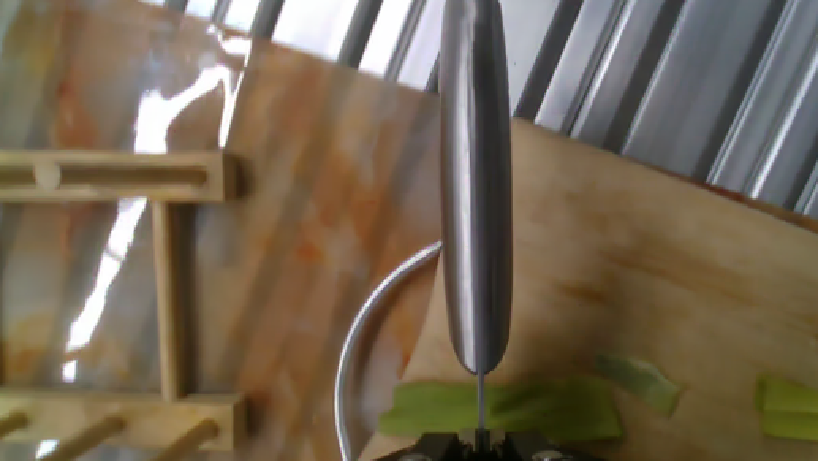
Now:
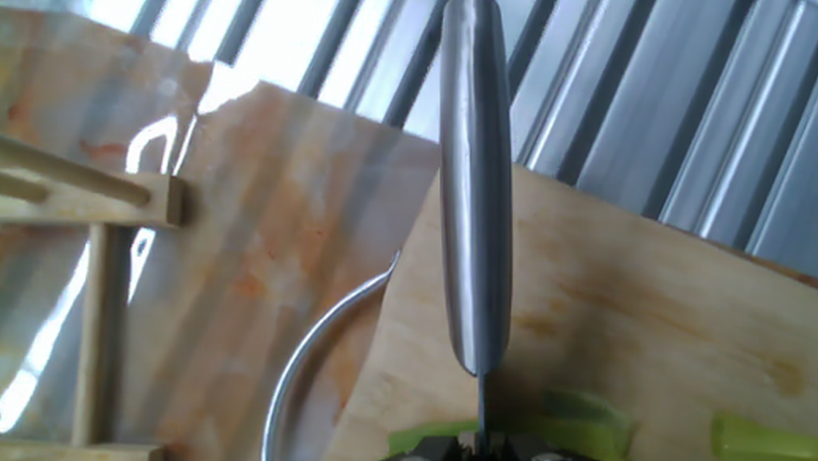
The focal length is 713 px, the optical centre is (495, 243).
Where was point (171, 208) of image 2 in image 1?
[227, 185]
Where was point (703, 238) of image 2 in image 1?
[753, 200]
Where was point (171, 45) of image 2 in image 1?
[207, 14]
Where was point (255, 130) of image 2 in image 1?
[299, 99]
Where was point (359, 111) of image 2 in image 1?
[401, 78]
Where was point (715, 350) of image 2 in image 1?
[762, 316]
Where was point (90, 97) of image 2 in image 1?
[135, 70]
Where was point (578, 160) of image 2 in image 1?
[627, 120]
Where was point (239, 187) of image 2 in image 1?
[290, 158]
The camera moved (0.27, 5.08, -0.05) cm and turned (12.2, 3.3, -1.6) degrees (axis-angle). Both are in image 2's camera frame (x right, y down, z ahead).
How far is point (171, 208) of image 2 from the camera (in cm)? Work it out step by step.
In image 1: (227, 185)
Lens distortion: small
Corrected for the turn = (227, 185) rotated by (-12.2, -3.3, 1.6) degrees = (177, 330)
Shift in y = 330 - 208 = 122 px
Pixels from centre = 330 - 243 = 87 px
Depth = (focal length × move down - pixels from centre × move ahead) / shift = (713 × 5.08 - 87 × (-0.05)) / 122 = (3622.04 - (-4.35)) / 122 = 3626.39 / 122 = 29.7 cm
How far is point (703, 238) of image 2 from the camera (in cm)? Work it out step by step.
In image 1: (753, 200)
Lens distortion: small
Corrected for the turn = (753, 200) rotated by (-12.2, -3.3, 1.6) degrees = (709, 359)
Shift in y = 359 - 238 = 121 px
Pixels from centre = 359 - 243 = 116 px
Depth = (focal length × move down - pixels from centre × move ahead) / shift = (713 × 5.08 - 116 × (-0.05)) / 121 = (3622.04 - (-5.8)) / 121 = 3627.84 / 121 = 30.0 cm
